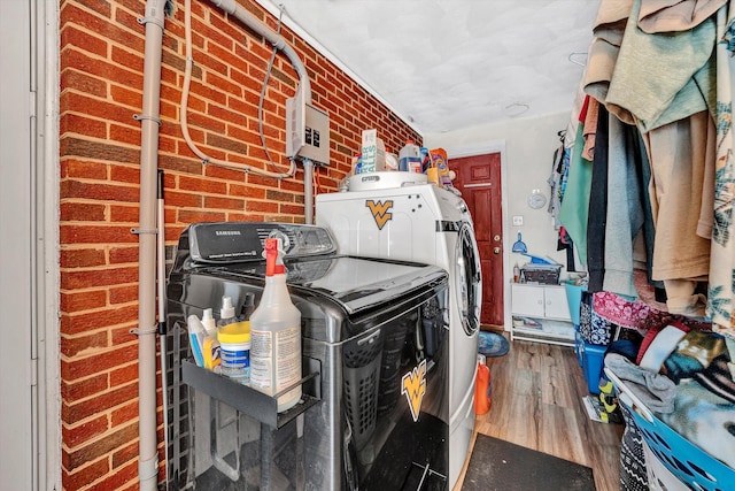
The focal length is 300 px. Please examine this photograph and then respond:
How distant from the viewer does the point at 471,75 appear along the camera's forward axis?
2402 millimetres

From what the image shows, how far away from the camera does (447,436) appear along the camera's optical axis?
4.19ft

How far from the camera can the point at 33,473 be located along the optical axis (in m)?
0.87

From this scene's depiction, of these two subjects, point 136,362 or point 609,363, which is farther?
point 609,363

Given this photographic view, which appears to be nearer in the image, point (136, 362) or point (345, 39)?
point (136, 362)

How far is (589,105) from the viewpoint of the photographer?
1132mm

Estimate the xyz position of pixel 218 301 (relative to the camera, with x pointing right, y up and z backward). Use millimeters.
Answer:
(-414, -157, -824)

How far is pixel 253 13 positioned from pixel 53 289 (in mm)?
1528

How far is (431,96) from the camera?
2.77 metres

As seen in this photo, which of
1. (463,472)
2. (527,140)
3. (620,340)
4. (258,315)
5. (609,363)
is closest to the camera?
(258,315)

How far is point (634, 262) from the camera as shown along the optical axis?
3.37ft

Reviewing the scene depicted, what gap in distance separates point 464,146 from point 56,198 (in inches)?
147

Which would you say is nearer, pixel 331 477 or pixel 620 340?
pixel 331 477

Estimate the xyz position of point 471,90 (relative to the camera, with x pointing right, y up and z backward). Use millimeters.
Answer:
(938, 1399, -2672)

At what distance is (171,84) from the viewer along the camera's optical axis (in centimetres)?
119

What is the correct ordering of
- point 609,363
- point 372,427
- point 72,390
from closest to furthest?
1. point 372,427
2. point 72,390
3. point 609,363

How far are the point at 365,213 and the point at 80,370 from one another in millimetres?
1229

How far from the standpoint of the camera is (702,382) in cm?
108

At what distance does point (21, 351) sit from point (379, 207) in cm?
135

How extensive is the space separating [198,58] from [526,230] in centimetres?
349

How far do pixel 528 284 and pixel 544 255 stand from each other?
18.9 inches

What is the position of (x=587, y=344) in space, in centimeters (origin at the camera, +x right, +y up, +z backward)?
(165, -74, -222)

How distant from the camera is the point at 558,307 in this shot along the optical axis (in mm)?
3041
